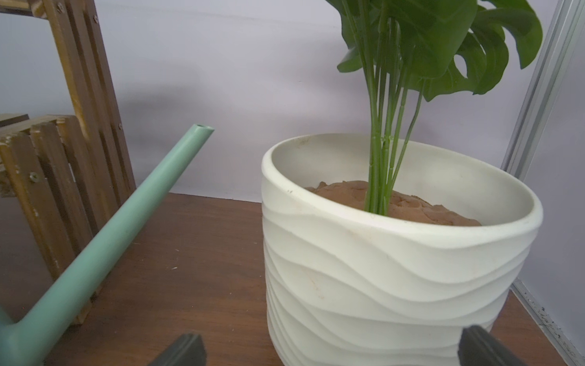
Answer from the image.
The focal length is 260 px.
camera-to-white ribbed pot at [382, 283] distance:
0.125 m.
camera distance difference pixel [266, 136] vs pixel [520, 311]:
0.195 m.
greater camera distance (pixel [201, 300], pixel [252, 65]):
Pixel [252, 65].
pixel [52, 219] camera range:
0.207 m.
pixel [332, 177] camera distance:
0.295 m.
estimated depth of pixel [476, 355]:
0.076 m.
